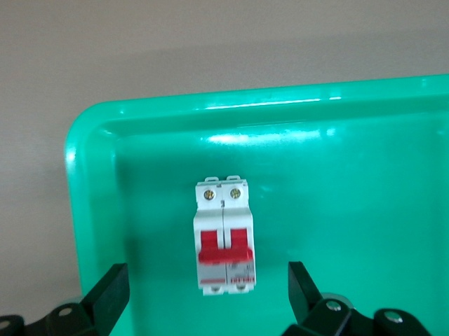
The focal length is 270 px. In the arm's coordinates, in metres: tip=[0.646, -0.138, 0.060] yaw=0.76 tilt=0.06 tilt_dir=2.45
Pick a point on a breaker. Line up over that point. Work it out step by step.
Breaker: pixel (223, 217)
Spot straight below the gripper: (208, 267)
Gap right in the picture ≈ 0.009 m
Gap up in the picture ≈ 0.031 m
Picture right, in the arm's axes = (cos(yaw), sin(yaw)) = (cos(0.76), sin(0.76)) = (0.725, 0.689)
Picture up, in the arm's axes = (-sin(yaw), cos(yaw)) = (-0.689, 0.725)
Move = gap right * picture right + gap up * picture up = 0.009 * (0.725, 0.689) + 0.031 * (-0.689, 0.725) = (-0.015, 0.029) m
Goal = tip + move = (0.646, -0.138) + (-0.015, 0.029) = (0.631, -0.109) m
Distance to move = sqrt((-0.015)^2 + 0.029^2) = 0.033 m
Already lined up (within 0.02 m)? 0.033 >= 0.02, so no
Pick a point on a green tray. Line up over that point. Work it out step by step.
Green tray: pixel (344, 161)
Spot straight below the gripper: (208, 267)
Gap right in the picture ≈ 0.108 m
Gap up in the picture ≈ 0.061 m
Picture right, in the arm's axes = (cos(yaw), sin(yaw)) = (cos(0.76), sin(0.76)) = (0.725, 0.689)
Picture up, in the arm's axes = (-sin(yaw), cos(yaw)) = (-0.689, 0.725)
Move = gap right * picture right + gap up * picture up = 0.108 * (0.725, 0.689) + 0.061 * (-0.689, 0.725) = (0.036, 0.119) m
Goal = tip + move = (0.646, -0.138) + (0.036, 0.119) = (0.682, -0.019) m
Distance to move = sqrt(0.036^2 + 0.119^2) = 0.124 m
Already lined up (within 0.02 m)? 0.124 >= 0.02, so no
